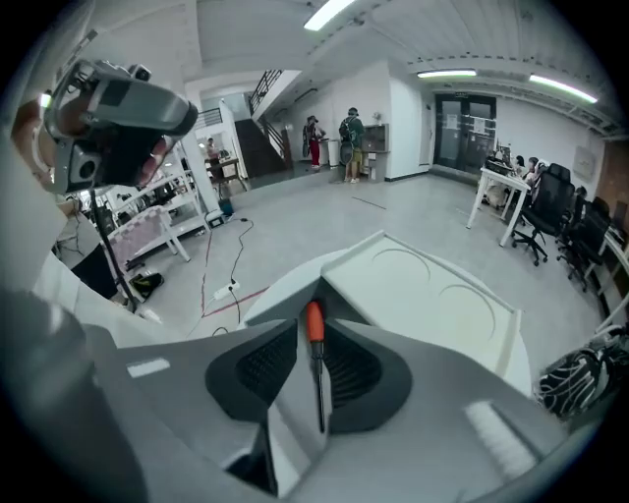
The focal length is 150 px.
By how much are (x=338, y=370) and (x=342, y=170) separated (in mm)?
3816

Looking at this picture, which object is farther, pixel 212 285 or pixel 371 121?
pixel 371 121

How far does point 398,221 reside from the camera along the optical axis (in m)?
1.665

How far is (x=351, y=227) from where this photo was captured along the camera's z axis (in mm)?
1676

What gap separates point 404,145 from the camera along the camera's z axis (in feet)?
8.696

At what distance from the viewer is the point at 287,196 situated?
9.163 ft

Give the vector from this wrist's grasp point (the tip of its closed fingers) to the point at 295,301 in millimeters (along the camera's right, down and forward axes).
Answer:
(-21, 32, 112)

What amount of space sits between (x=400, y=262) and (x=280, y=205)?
97.00 inches

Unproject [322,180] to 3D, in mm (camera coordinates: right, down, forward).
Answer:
(214, -1518, 3250)

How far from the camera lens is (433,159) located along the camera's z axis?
3429 millimetres

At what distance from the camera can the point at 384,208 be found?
6.440 feet

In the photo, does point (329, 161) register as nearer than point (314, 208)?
No

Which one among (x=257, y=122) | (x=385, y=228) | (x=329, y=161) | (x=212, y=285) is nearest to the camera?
(x=212, y=285)

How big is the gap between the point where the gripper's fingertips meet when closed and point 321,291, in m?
0.131

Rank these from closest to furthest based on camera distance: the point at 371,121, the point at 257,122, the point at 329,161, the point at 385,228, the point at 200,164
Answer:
the point at 385,228 → the point at 200,164 → the point at 371,121 → the point at 329,161 → the point at 257,122

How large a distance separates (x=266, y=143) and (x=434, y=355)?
5.620 m

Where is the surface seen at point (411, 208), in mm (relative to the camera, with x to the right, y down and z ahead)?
(1424, -544, 1902)

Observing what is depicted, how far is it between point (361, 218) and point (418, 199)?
4.132ft

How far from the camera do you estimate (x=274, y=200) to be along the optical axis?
8.903ft

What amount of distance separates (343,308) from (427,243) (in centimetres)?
156.5

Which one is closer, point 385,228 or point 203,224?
point 385,228

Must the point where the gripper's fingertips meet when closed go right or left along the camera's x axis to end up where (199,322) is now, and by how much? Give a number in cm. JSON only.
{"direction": "left", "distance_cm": 87.1}

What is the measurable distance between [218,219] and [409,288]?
261.2cm

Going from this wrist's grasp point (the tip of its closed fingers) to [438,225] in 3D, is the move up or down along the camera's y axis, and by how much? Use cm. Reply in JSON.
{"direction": "up", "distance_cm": 30.6}

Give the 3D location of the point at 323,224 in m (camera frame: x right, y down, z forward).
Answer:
(0.125, -0.264, 1.796)

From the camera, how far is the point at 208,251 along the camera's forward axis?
5.358 ft

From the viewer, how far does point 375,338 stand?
0.226 ft
